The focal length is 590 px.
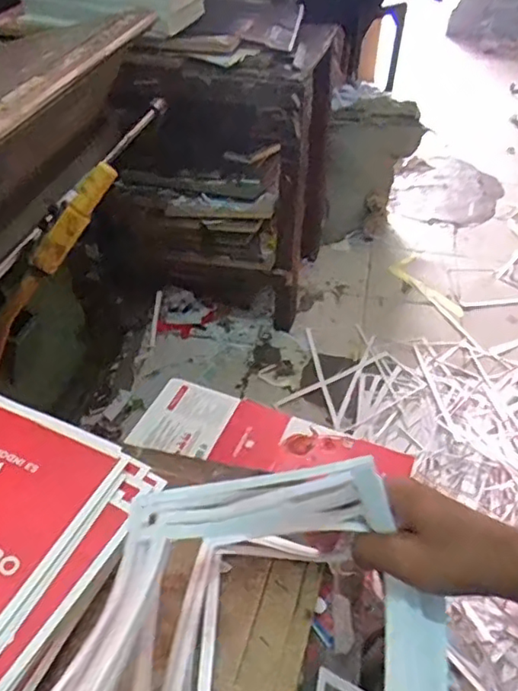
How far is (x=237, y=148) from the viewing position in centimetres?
153.4

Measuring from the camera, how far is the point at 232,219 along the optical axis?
154.9 centimetres

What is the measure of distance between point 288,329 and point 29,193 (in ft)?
2.944

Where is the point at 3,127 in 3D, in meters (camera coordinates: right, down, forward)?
(-0.323, -0.276, 0.744)

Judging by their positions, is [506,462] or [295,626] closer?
[295,626]

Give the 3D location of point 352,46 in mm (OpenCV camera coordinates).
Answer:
(387, -1244, 2441)

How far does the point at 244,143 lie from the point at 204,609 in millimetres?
1315

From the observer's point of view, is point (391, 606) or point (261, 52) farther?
point (261, 52)

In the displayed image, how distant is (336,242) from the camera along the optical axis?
2.134m

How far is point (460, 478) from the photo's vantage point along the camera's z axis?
138.9 cm

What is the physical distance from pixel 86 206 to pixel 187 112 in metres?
0.726

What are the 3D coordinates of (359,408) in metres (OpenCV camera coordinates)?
(0.265, 0.165, 1.563)

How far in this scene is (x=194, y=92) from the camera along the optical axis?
1443 mm

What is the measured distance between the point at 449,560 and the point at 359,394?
4.052ft

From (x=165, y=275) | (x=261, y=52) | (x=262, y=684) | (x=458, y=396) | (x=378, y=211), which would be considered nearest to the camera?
(x=262, y=684)

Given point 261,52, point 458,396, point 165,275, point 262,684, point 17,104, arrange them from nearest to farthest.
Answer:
1. point 262,684
2. point 17,104
3. point 261,52
4. point 458,396
5. point 165,275

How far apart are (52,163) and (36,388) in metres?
0.518

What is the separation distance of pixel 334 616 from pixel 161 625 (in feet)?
0.431

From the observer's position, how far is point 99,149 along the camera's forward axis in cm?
126.7

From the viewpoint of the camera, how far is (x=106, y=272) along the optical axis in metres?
1.691

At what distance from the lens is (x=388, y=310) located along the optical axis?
1829 mm

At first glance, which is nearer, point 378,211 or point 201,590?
point 201,590

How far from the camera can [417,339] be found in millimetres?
1761
